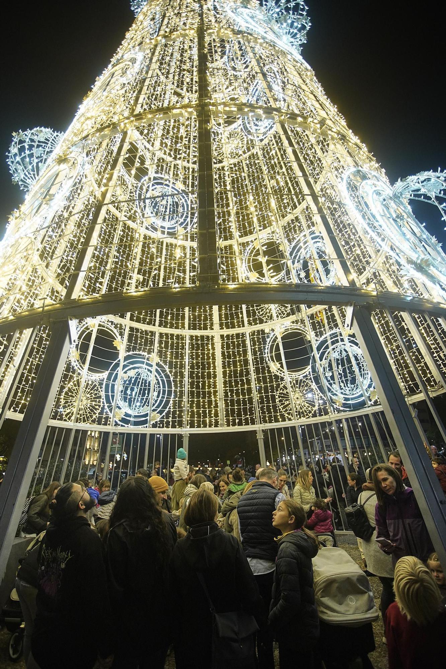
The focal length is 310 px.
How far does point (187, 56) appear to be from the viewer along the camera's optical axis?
7047mm

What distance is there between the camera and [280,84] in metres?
6.43

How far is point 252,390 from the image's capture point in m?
9.41

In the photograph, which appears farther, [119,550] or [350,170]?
[350,170]

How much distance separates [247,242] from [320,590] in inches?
376

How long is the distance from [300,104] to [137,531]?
24.1 ft

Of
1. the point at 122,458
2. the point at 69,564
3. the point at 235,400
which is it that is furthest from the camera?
the point at 235,400

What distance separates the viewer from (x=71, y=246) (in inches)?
253

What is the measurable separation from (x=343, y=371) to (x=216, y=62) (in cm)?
780

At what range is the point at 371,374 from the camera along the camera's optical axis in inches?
138

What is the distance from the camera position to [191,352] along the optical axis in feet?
33.7

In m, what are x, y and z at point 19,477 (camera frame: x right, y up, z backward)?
(-1.94, -1.36, -2.98)

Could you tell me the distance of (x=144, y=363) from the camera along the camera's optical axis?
9.11 metres

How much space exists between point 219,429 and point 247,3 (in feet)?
37.5

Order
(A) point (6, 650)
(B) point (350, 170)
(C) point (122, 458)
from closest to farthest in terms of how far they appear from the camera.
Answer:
(A) point (6, 650) → (B) point (350, 170) → (C) point (122, 458)

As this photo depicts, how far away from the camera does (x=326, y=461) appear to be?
7.65 m

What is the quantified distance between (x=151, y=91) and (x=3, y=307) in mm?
5354

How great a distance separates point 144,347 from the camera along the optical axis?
9.41 meters

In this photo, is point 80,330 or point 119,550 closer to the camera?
point 119,550

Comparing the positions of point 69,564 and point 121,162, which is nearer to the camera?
point 69,564

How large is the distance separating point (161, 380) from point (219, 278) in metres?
6.11

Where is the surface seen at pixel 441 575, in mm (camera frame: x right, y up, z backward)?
(1644, -1814, -2352)

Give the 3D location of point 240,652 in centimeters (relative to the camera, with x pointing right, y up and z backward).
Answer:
(11, -193, -190)
